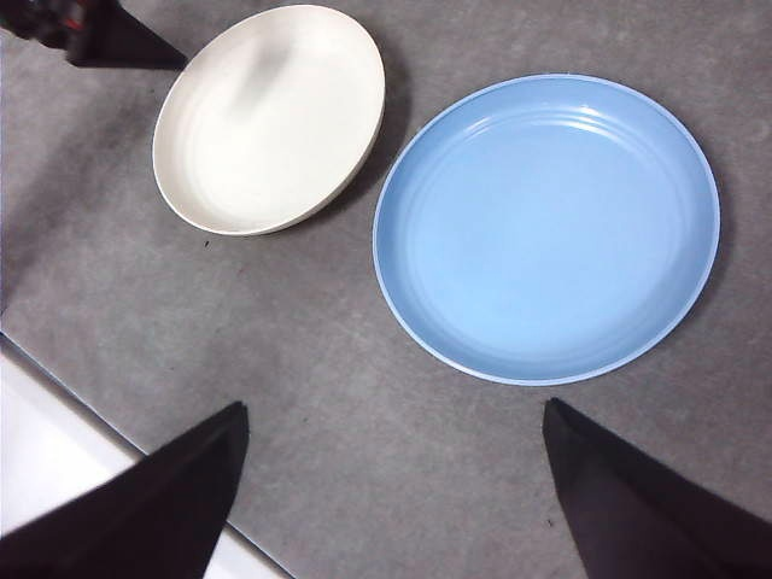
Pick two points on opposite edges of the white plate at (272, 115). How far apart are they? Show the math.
Actual span ≈ 20.0 cm
Edges: (177, 215), (363, 29)
Span in the image = sqrt((363 - 177)^2 + (215 - 29)^2) = 263 px
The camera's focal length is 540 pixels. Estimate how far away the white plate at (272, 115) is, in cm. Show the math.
Depth = focal length * actual span / span in the image = 540 * 20.0 / 263 = 41.1 cm
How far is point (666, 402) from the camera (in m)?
0.297
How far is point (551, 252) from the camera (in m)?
0.339
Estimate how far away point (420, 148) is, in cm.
37.0
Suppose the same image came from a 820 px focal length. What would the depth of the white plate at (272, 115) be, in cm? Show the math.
Depth = focal length * actual span / span in the image = 820 * 20.0 / 263 = 62.4 cm
